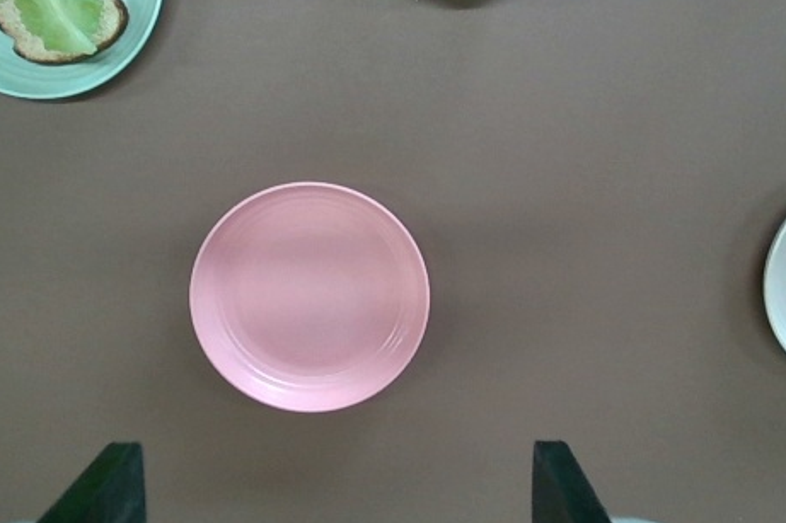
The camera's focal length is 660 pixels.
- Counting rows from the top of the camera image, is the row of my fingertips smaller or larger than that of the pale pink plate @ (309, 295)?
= larger
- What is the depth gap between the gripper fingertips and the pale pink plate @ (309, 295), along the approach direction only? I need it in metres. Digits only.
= 0.41
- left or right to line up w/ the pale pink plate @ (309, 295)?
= left
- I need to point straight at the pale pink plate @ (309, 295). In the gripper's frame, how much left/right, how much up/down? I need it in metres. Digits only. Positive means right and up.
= -0.05, -0.05
